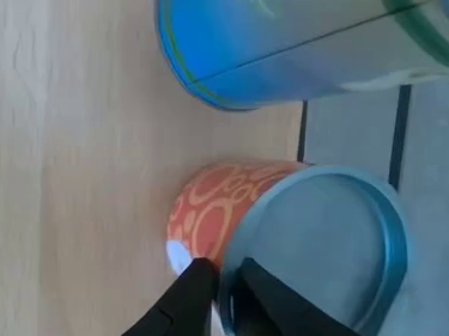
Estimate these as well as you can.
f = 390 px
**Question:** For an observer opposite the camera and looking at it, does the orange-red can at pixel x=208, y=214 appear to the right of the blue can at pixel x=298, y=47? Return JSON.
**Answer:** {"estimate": "yes"}

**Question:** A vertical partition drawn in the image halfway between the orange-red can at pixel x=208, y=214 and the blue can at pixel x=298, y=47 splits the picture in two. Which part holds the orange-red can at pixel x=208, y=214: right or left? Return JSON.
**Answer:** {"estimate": "left"}

